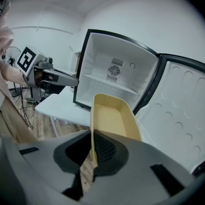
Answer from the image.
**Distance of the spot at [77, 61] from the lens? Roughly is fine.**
approx. 187 cm

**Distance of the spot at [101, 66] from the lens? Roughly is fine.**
approx. 46 cm

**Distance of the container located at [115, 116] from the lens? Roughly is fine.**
approx. 19 cm

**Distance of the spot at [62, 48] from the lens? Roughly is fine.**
approx. 132 cm

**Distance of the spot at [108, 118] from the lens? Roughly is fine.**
approx. 17 cm

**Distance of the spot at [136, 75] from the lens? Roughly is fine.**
approx. 44 cm

